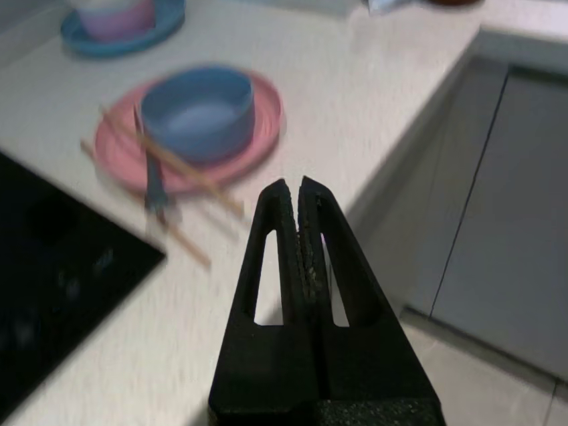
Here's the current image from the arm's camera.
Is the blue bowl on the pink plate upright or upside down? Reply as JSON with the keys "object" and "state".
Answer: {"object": "blue bowl", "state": "upright"}
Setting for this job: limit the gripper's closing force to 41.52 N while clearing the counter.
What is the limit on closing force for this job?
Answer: 41.52 N
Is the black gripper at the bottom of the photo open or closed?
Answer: Closed, or nearly so
How far does the blue-grey bowl at pixel <197, 114> lie from the point of view of this shot?
Answer: Roughly 0.46 m.
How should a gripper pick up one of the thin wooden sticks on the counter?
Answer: Pinch it gently across its middle
